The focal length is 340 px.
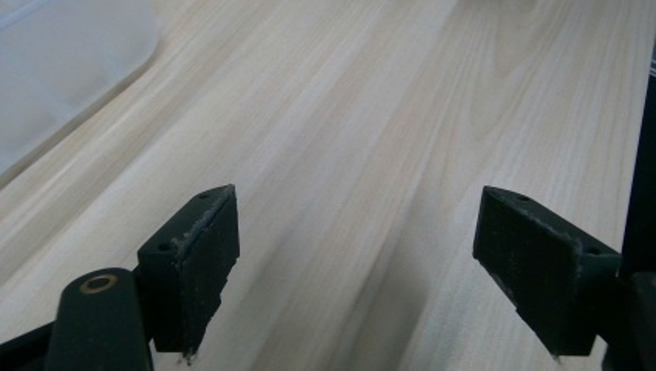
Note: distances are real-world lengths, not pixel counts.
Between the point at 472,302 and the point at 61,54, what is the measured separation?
0.562 ft

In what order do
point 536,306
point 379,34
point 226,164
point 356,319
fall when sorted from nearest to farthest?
point 536,306 → point 356,319 → point 226,164 → point 379,34

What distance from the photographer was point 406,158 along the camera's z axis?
5.71 inches

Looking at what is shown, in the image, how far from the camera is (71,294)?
0.060m

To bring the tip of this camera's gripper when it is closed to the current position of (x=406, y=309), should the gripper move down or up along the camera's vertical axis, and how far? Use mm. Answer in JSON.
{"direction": "down", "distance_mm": 37}

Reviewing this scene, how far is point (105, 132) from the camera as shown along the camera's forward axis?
0.461ft

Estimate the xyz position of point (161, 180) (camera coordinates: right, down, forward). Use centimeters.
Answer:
(-6.7, -0.2, 13.4)

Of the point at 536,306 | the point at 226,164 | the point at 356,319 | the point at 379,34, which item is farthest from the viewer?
the point at 379,34

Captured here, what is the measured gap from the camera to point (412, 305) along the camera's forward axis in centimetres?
12.1

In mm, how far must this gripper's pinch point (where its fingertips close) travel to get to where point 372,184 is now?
28

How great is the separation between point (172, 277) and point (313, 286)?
0.214 ft

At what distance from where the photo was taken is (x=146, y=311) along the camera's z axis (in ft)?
0.218

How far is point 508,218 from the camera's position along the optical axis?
8.2 centimetres

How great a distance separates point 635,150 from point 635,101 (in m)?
0.030

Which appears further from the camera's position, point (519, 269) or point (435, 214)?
point (435, 214)

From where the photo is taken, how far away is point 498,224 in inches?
3.36

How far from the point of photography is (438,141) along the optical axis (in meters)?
0.149

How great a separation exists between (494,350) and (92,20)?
0.184m

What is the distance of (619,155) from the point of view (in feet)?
0.501

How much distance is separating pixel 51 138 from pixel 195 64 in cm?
6.7

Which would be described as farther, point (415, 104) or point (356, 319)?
point (415, 104)

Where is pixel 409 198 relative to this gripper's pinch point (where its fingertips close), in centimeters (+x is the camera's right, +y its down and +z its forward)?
(2.4, -0.2, 2.4)

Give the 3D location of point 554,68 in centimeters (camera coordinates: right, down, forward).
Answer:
(11.6, -6.0, 17.1)

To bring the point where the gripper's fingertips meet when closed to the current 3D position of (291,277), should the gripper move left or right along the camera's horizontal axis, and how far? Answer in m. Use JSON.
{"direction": "left", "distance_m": 0.023}

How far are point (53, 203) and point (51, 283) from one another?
3.1 cm

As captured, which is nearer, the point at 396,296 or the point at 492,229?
the point at 492,229

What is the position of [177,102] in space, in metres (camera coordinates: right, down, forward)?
(-0.067, -0.037, 0.149)
